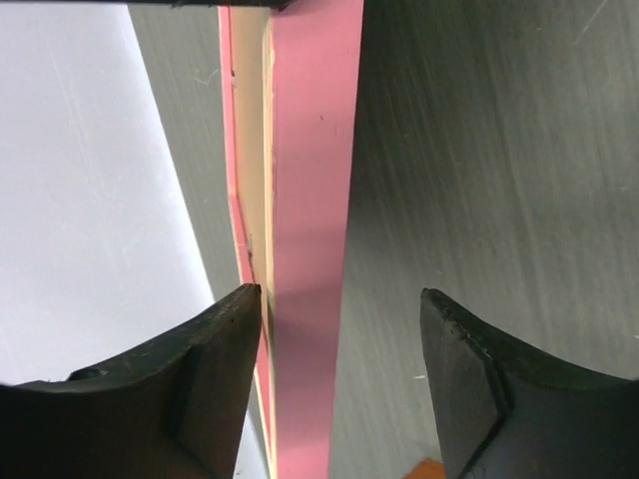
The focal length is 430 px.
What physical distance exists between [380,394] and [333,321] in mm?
269

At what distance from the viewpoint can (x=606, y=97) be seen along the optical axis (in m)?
0.182

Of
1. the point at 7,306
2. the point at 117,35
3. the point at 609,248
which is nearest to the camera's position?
the point at 609,248

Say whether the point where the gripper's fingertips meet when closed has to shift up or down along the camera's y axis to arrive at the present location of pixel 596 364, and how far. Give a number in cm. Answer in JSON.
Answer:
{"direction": "down", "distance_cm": 4.7}

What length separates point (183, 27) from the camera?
1.542ft

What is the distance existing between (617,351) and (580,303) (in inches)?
1.12

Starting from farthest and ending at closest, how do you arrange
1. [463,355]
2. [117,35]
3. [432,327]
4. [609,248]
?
[117,35], [609,248], [432,327], [463,355]

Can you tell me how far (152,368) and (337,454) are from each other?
434 millimetres

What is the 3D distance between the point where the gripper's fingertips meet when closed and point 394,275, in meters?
0.175

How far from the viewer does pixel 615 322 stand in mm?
203

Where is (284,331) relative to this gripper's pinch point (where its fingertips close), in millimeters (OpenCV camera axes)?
(-17, 8, -23)

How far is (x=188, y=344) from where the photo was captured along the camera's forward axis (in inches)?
3.63

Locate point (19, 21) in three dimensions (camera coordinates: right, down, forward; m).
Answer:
(-0.357, -0.260, 0.535)

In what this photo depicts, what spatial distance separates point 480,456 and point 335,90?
84 millimetres

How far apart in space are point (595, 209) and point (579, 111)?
4.7cm

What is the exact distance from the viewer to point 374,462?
1.327ft

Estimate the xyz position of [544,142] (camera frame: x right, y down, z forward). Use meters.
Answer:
(0.112, -0.049, 0.208)

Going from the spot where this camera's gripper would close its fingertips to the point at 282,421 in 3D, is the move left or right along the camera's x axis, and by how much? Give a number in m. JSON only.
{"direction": "left", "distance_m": 0.019}

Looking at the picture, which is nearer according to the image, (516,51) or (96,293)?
(516,51)

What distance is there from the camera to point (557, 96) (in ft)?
0.648

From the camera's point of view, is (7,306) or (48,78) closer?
(7,306)

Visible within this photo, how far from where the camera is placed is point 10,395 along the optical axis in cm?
4.4

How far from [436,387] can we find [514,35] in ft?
0.585

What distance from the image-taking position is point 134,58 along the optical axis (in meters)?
0.604

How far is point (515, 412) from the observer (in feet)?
0.211

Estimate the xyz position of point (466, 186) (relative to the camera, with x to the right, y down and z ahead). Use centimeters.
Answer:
(8.7, -3.1, 24.9)

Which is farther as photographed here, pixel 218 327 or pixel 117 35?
pixel 117 35
